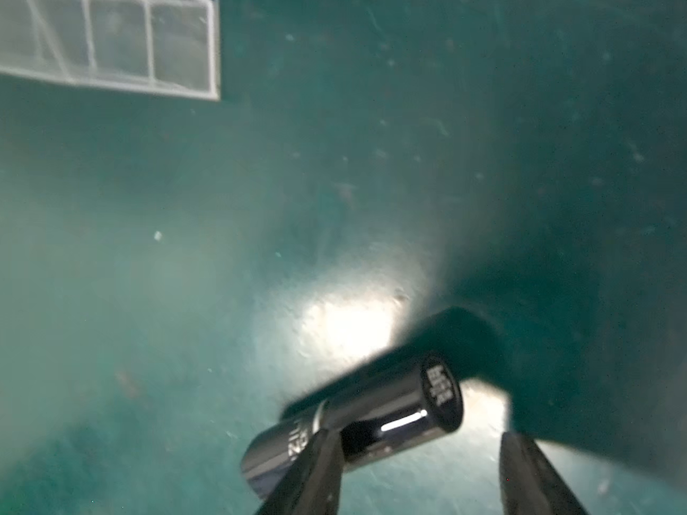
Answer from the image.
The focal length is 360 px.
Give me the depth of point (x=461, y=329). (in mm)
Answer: 97mm
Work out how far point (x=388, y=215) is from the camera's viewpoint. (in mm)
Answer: 100mm
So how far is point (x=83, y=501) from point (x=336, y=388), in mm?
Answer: 185mm
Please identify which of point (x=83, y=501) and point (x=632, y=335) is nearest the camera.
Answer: Point (x=632, y=335)
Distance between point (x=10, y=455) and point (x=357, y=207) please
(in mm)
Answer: 267mm
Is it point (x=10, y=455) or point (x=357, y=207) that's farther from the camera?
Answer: Point (x=10, y=455)
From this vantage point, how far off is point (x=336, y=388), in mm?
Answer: 124mm
